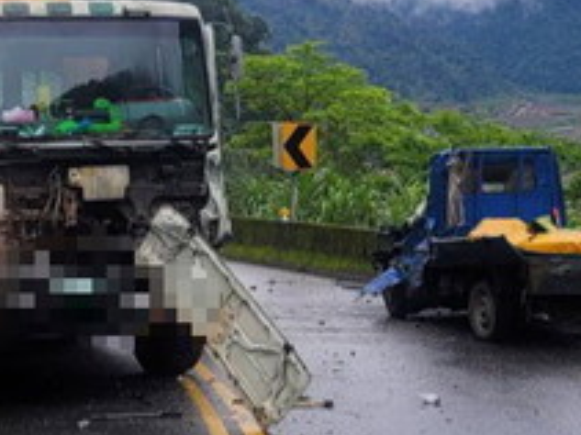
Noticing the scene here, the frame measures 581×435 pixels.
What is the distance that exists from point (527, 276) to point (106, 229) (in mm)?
4261

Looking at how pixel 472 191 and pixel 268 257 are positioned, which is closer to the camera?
pixel 472 191

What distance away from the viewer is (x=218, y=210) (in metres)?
10.5

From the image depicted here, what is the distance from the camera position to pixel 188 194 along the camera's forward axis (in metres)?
10.2

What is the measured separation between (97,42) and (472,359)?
4.26m

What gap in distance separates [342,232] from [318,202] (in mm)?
6233

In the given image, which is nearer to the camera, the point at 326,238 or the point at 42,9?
the point at 42,9

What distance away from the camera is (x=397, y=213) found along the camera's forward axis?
87.4 ft

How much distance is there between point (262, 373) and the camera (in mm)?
8861

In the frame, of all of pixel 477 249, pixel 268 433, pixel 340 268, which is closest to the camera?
pixel 268 433

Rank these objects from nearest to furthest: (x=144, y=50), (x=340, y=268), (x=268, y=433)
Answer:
(x=268, y=433) → (x=144, y=50) → (x=340, y=268)

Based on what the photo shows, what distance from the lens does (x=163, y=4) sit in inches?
422

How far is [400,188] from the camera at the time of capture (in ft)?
95.7

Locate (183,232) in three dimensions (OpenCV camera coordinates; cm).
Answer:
(-69, 10, 925)

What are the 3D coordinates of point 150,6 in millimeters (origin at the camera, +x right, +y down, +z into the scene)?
(-1021, -1546, 10479)

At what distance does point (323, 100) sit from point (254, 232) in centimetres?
1771

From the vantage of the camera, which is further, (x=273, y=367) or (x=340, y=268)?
(x=340, y=268)

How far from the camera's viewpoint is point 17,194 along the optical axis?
382 inches

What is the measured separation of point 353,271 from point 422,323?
7.94 meters

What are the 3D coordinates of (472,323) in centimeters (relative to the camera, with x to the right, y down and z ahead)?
(176, 103, 1356)

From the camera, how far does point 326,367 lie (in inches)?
465

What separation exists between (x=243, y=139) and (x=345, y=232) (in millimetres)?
18696

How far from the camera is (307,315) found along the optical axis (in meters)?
16.4
